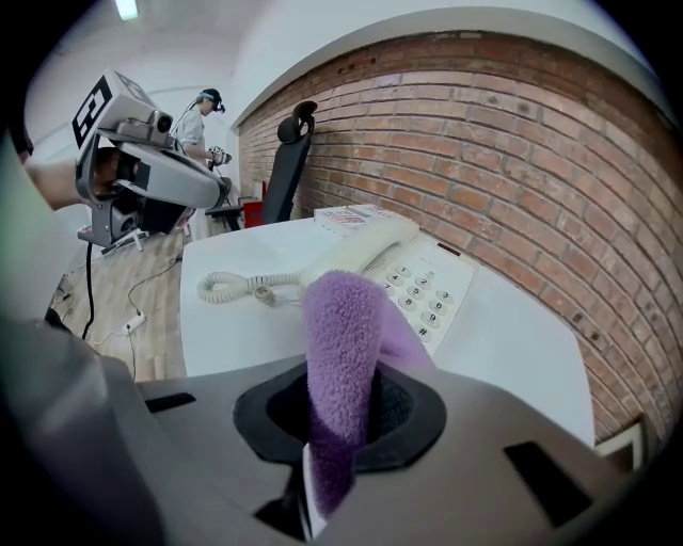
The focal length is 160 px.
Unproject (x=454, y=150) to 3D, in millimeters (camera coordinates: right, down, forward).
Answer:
(313, -340, 337)

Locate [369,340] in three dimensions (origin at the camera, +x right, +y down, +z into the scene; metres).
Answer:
(0.012, 0.031, 0.067)

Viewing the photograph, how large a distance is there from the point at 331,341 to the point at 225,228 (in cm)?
268.4

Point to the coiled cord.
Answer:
(240, 285)

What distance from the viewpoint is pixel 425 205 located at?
46.0cm

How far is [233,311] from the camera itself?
162mm

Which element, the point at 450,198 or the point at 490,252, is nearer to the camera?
the point at 490,252

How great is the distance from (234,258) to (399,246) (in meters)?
0.27

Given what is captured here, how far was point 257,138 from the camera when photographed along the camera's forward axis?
1.24m

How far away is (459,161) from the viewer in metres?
0.34

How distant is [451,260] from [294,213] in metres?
1.09

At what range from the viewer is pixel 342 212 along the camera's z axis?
0.41m

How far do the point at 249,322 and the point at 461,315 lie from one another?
291 mm

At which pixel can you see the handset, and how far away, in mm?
[363, 246], 179 mm

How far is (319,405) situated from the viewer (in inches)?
2.24

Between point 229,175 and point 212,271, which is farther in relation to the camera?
point 229,175

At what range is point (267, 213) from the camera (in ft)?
2.54

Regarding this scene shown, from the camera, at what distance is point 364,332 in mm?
68

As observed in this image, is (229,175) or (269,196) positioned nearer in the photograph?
(269,196)
